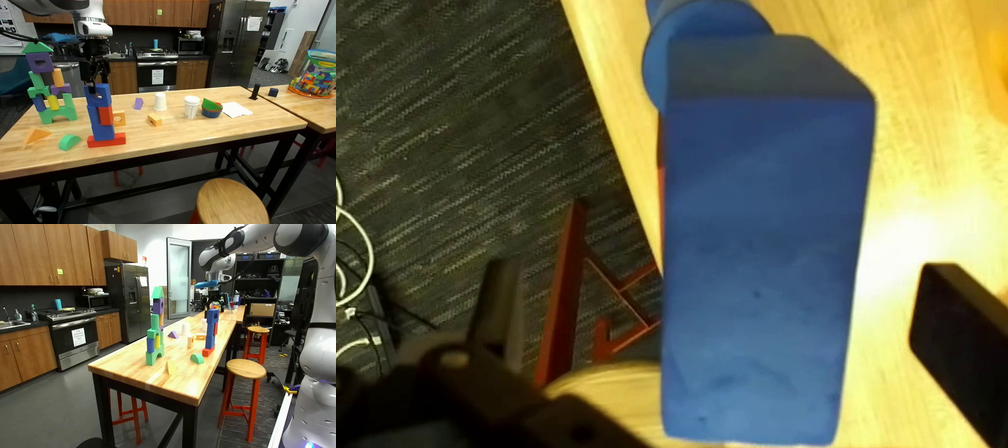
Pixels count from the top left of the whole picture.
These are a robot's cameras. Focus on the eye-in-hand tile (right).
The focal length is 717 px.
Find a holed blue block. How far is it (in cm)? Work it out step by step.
Position in the image: (765, 249)
Endpoints: (664, 237), (859, 241)
Apparent size = √((859 − 664)² + (241 − 237)²) = 195 px
Actual size ≈ 3.6 cm
Depth = focal length × actual size ÷ apparent size = 717 × 3.6 ÷ 195 = 13.2 cm
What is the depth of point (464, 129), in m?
1.442
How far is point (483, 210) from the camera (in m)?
1.509
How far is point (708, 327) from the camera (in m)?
0.143
